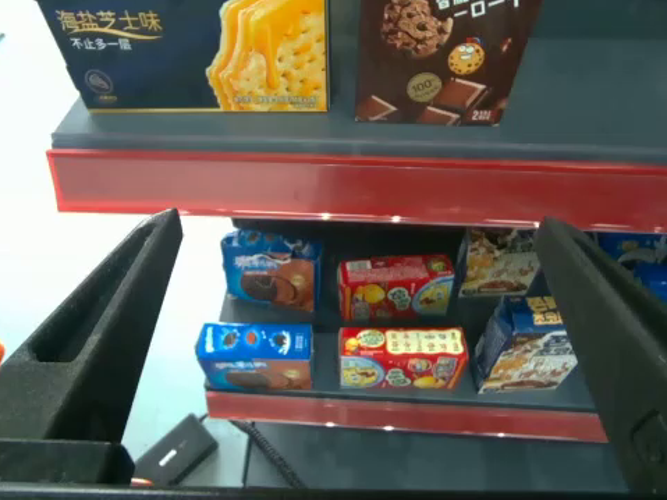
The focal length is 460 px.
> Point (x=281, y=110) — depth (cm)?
Estimated at 27.9 centimetres.
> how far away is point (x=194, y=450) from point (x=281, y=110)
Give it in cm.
Around 90.0 centimetres, point to point.
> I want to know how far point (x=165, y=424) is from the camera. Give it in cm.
The depth is 102.6 centimetres.
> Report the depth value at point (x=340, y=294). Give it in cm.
Maybe 61.3 centimetres.
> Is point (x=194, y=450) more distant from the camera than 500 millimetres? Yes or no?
yes
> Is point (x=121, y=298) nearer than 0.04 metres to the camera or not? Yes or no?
no
